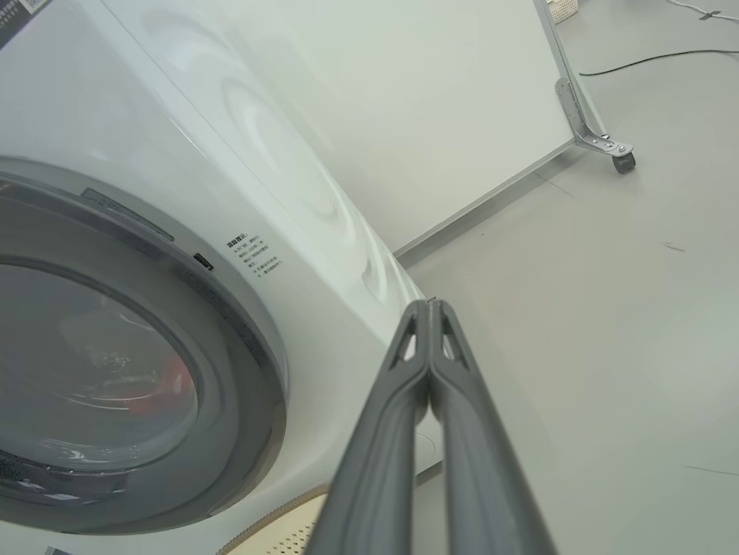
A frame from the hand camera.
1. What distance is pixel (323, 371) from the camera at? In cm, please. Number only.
43.3
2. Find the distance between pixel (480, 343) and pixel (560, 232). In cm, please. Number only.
32.3
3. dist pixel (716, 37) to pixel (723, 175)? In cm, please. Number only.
72.5
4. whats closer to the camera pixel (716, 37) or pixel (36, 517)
pixel (36, 517)
